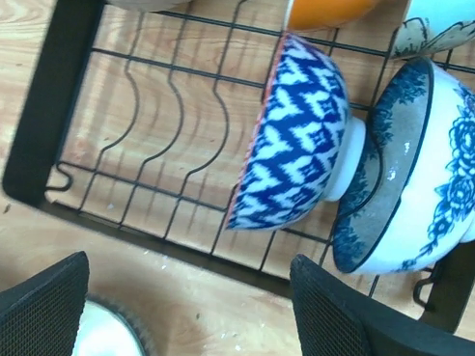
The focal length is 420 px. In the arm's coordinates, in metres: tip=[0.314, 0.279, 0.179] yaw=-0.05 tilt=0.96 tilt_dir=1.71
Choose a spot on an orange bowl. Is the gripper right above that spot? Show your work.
Orange bowl: pixel (329, 2)
Where the gripper would land: (254, 249)
Error right in the image ≈ 0.053 m
Error up in the image ≈ 0.132 m
Image right, in the arm's axes = (cos(yaw), sin(yaw)) = (cos(-0.05), sin(-0.05)) = (0.999, -0.050)
Image up, in the arm's axes = (-sin(yaw), cos(yaw)) = (0.050, 0.999)
Move = error right × image right + error up × image up = 0.053 × (0.999, -0.050) + 0.132 × (0.050, 0.999) = (0.060, 0.129) m
Goal = tip + move = (0.314, 0.279) + (0.060, 0.129) = (0.374, 0.408) m
Length of the move = √(0.060² + 0.129²) = 0.142 m
Lined up (within 0.02 m)? 0.142 ≥ 0.02, so no
